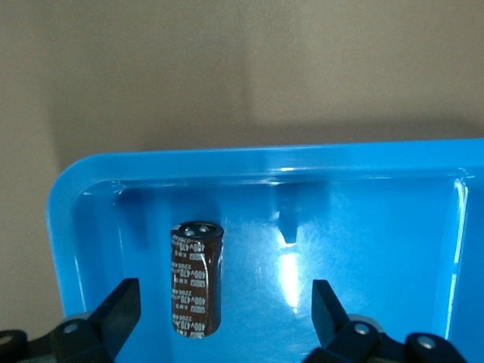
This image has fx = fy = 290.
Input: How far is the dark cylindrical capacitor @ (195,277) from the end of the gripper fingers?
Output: 2.1 cm in a straight line.
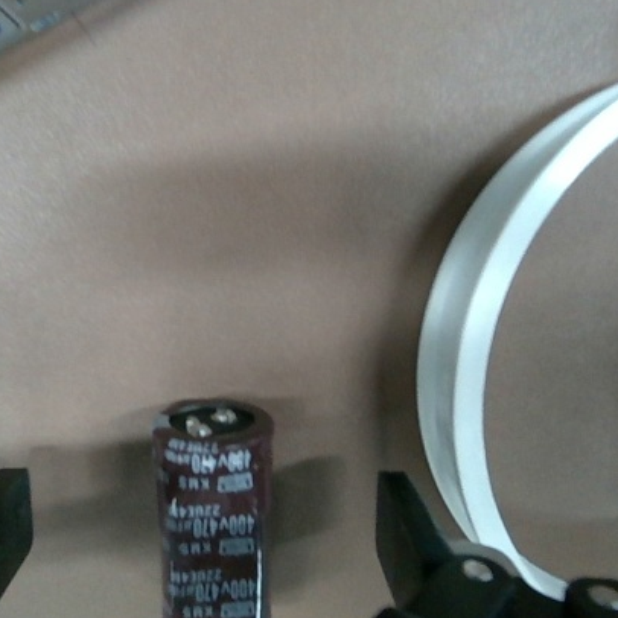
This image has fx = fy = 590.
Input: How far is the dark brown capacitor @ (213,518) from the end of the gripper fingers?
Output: 3.7 cm in a straight line.
